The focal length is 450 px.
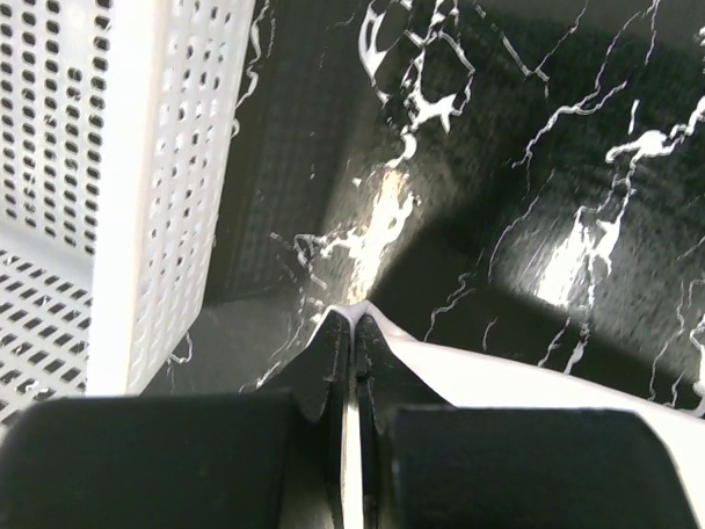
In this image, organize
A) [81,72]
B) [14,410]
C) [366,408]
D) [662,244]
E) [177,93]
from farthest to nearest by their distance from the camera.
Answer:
1. [81,72]
2. [14,410]
3. [662,244]
4. [177,93]
5. [366,408]

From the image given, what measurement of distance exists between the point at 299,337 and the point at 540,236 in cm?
13.1

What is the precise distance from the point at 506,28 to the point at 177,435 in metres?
0.188

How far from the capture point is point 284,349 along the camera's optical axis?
0.249 metres

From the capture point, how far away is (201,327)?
264 millimetres

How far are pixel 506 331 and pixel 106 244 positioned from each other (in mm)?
165

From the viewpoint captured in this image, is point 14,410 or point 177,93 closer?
point 177,93

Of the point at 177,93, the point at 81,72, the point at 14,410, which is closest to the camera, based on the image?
the point at 177,93

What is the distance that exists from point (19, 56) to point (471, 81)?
0.237 meters

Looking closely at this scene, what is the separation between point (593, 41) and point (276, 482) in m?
0.189

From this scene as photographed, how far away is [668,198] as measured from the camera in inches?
6.73

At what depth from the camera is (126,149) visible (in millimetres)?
116

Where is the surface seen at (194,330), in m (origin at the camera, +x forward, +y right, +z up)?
(0.266, -0.093, -0.038)

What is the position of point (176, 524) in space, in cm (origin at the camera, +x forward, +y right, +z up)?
(2.9, -1.1, -1.7)

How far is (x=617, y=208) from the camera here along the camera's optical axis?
177 millimetres

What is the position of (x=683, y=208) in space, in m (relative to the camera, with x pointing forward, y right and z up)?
(0.170, 0.128, 0.022)

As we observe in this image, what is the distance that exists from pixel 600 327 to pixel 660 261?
0.036 m

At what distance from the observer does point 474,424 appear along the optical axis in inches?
1.28

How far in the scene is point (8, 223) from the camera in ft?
0.932

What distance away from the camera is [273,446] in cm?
3.3

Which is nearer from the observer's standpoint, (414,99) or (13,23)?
(414,99)

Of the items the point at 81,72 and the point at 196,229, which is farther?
the point at 81,72

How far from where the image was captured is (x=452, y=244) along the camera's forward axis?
0.203 meters
